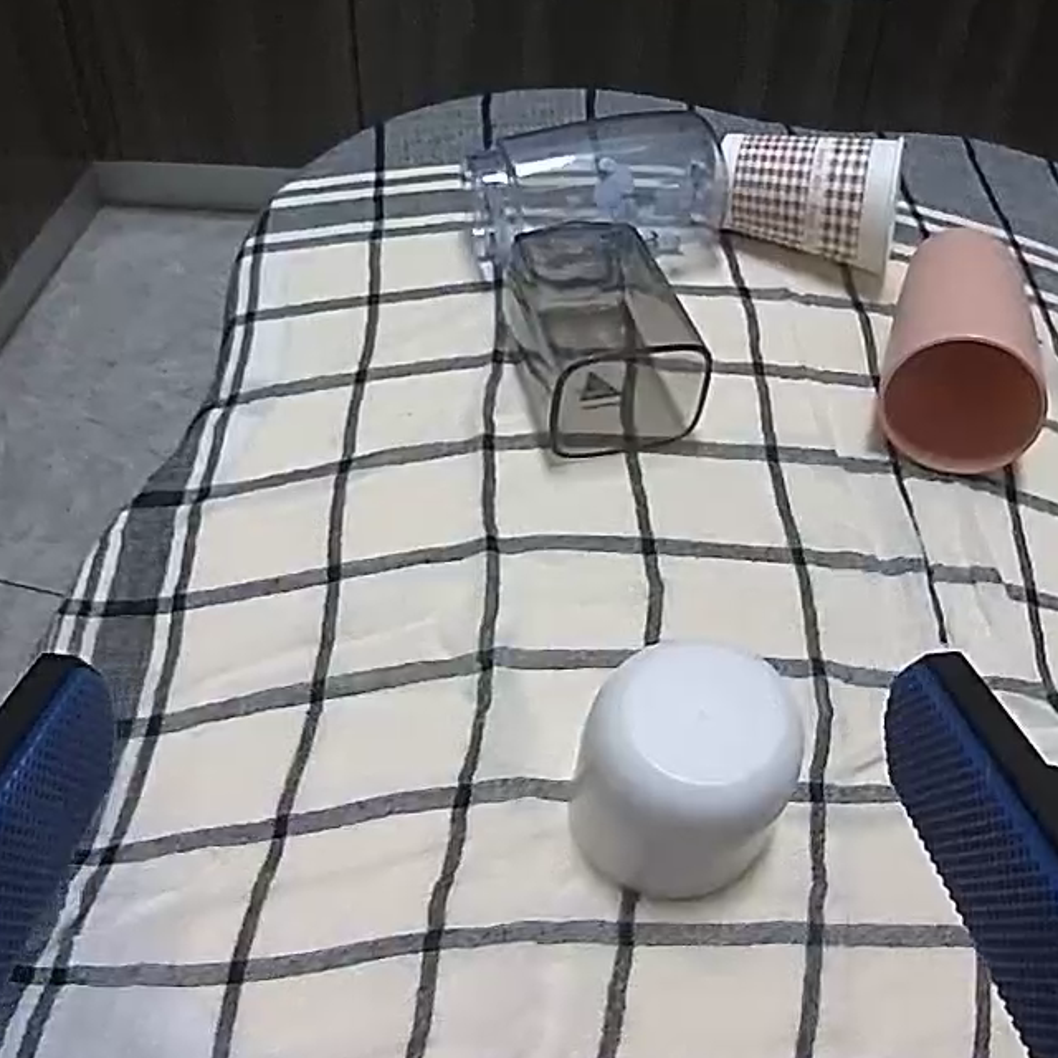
Question: What width must the gripper clear to close on the brown-patterned paper cup at <800, 190>?
Options: 2.3 inches | 10.8 inches | 5.0 inches
Answer: 2.3 inches

Question: Could you work out the distance between the brown-patterned paper cup at <800, 190> and the pink cup at <966, 400>?
Options: 5.3 inches | 3.6 inches
Answer: 5.3 inches

Question: Which has the larger distance to the camera, the white cup at <690, 759> or the pink cup at <966, 400>?
Options: the pink cup | the white cup
Answer: the pink cup

